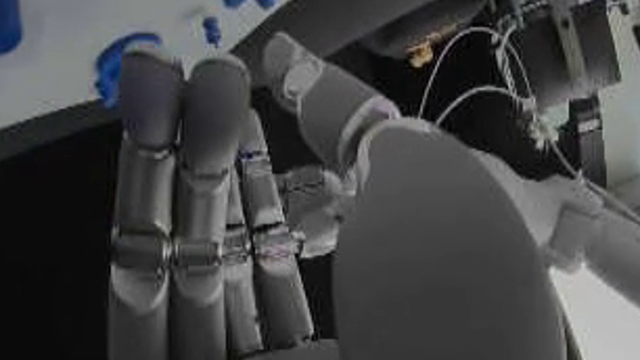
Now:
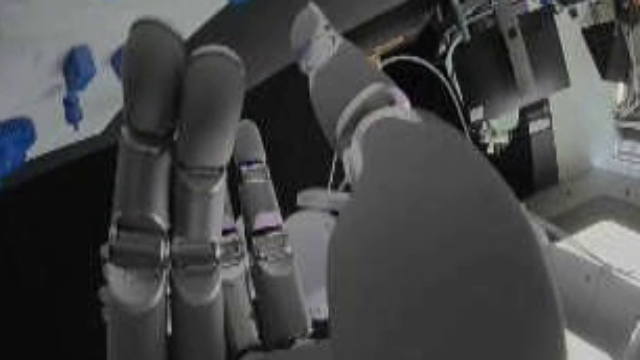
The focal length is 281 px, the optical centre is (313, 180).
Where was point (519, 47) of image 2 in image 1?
[572, 38]
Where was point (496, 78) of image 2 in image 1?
[549, 68]
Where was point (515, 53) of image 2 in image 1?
[568, 44]
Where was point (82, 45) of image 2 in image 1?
out of view
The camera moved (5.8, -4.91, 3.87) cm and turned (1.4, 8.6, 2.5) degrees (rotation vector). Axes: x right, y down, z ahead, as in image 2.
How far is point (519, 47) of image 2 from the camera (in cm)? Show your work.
Same point in image 1: (572, 38)
Lens distortion: too large to triangulate
Depth by eye ≈ 90.5 cm
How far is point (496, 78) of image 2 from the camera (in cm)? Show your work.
Same point in image 1: (549, 68)
Lens distortion: too large to triangulate
Depth by eye ≈ 100.7 cm
